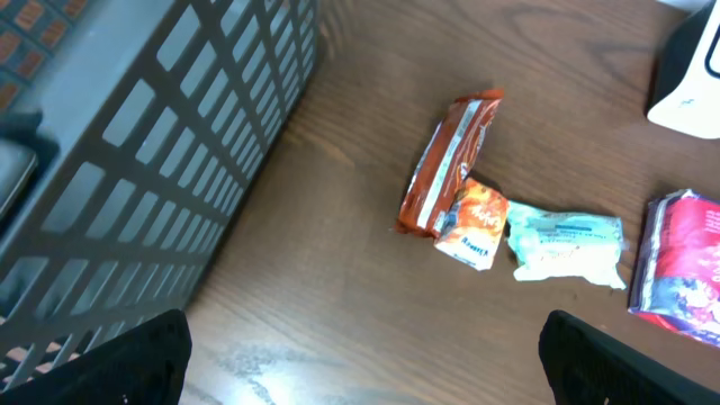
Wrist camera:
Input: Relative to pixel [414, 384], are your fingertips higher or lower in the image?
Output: In the image, the fingertips appear higher than pixel [414, 384].
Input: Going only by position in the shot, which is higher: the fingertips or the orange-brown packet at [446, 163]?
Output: The orange-brown packet at [446, 163] is higher in the shot.
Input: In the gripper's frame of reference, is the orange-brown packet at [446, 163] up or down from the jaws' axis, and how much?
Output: Move the gripper 4.8cm down.
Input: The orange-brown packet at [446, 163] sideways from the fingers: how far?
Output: 8.0cm right or so.
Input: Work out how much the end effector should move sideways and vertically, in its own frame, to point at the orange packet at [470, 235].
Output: Go 9.9cm right and 10.2cm down.
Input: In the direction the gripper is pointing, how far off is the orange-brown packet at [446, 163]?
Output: Around 26.1cm to go.
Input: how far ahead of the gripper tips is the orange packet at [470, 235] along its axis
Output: 21.7cm or so.
